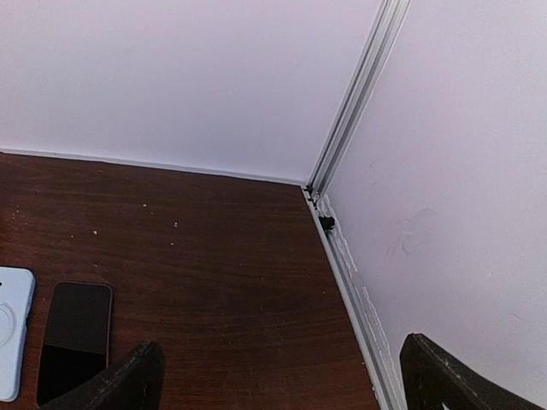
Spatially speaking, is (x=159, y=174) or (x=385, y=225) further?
(x=159, y=174)

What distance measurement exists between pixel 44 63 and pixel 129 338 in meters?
0.44

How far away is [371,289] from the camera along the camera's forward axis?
0.41 metres

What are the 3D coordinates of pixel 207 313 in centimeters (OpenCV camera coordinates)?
(-7.7, 12.2, 29.7)

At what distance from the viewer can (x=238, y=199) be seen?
469 mm

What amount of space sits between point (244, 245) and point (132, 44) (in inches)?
13.74

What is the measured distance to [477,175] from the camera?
258mm

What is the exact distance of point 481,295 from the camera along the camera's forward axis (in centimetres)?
23.3

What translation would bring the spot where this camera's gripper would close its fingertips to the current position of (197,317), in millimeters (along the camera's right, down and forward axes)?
(-88, 70, 199)

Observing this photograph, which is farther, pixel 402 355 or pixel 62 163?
pixel 62 163

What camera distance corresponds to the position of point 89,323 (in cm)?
23.2

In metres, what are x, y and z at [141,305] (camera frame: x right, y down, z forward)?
(-0.147, 0.111, 0.277)

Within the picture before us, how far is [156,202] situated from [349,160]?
0.34 metres

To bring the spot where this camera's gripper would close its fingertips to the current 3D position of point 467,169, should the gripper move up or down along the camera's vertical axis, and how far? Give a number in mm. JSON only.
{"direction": "up", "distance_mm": 91}

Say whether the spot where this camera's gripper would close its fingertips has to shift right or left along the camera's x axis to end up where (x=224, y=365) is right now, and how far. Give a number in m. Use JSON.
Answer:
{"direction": "left", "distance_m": 0.055}

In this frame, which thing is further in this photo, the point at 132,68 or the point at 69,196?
the point at 132,68

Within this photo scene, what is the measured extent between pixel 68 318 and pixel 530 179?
46.6cm

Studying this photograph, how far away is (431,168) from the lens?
327 mm

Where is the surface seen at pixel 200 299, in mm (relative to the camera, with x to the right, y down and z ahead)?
(-87, 109, 309)

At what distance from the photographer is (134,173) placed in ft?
1.44

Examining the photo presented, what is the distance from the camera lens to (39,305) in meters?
0.23

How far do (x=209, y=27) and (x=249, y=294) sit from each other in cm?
37.9

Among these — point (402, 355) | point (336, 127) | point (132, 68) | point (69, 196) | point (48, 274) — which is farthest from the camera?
point (336, 127)

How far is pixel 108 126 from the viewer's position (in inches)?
16.96

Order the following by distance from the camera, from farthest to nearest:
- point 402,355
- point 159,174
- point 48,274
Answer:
point 159,174 → point 48,274 → point 402,355

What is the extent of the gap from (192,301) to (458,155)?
344 mm

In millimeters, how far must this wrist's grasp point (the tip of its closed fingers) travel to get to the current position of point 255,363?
209
